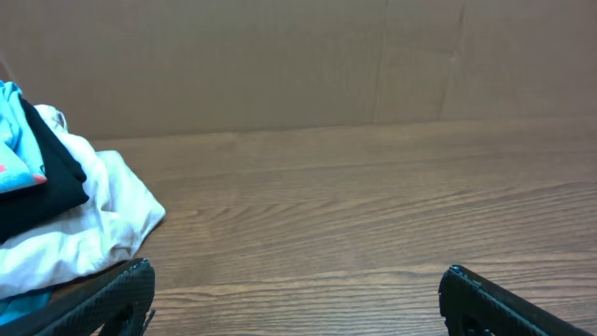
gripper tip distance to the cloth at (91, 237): 281 mm.
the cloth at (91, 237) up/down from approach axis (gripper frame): Down 115 mm.
